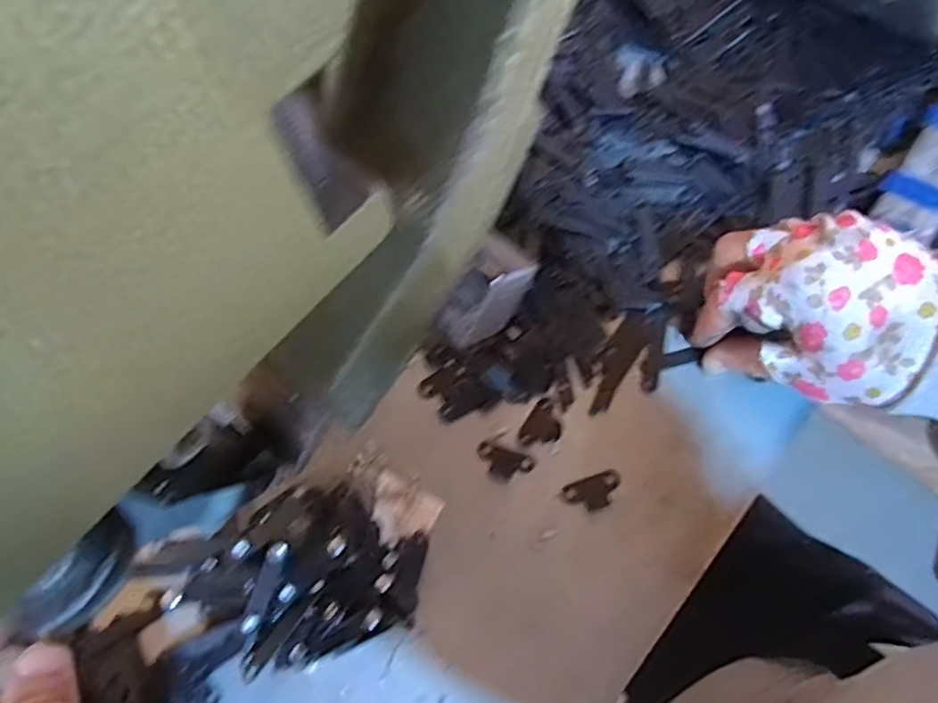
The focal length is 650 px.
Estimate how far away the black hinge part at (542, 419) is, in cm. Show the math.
Opposite edges: (544, 397), (544, 444)
Physical size ~ 2.4 cm
Size in pixels = 444 - 397 = 47 px
Distance = focal length * physical size / size in pixels = 650 * 2.4 / 47 = 33.2 cm
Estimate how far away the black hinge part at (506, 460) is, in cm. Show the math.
Opposite edges: (477, 448), (532, 469)
Physical size ~ 3.0 cm
Size in pixels = sqrt((532 - 477)**2 + (469 - 448)**2) = 59 px
Distance = focal length * physical size / size in pixels = 650 * 3.0 / 59 = 33.1 cm
